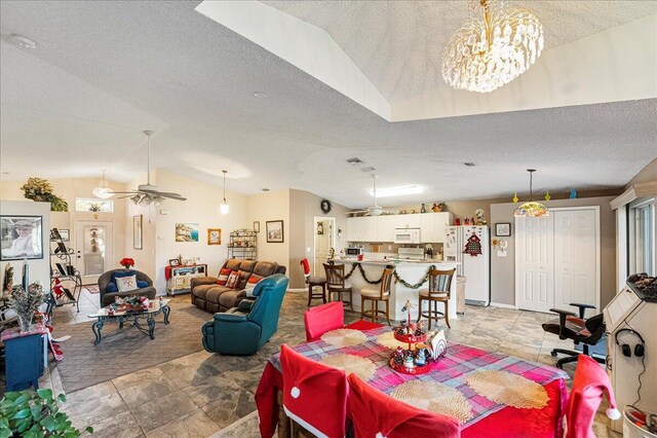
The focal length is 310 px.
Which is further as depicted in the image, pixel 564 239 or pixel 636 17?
pixel 564 239

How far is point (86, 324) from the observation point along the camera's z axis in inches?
211

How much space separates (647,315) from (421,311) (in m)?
3.25

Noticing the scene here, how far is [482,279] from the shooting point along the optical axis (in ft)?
21.7

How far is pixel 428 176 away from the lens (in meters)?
5.67

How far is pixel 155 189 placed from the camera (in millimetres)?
4969

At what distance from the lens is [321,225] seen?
928 cm

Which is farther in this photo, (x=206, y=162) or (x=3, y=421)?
(x=206, y=162)

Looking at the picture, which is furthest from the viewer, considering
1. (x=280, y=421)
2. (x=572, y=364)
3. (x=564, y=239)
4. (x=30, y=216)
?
(x=564, y=239)

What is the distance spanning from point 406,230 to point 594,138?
16.5ft

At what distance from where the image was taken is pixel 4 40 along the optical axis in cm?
238

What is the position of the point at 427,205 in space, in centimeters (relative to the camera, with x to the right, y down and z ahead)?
(252, -35, 792)

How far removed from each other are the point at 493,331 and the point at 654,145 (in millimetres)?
3152

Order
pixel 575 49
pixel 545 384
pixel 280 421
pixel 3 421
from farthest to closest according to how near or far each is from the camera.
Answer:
pixel 575 49, pixel 280 421, pixel 545 384, pixel 3 421

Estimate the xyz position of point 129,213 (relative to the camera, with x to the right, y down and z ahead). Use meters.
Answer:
(-5.88, -0.17, 9.21)

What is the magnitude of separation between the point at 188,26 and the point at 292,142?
2781 millimetres

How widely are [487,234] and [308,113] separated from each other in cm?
522

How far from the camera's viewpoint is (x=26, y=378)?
314cm

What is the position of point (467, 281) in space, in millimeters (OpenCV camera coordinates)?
(3018, 1348, 6750)

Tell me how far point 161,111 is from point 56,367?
3311mm

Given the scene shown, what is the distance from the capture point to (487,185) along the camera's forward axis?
5.90 meters

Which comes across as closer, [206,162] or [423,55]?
[423,55]

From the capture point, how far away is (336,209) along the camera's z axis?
9109mm
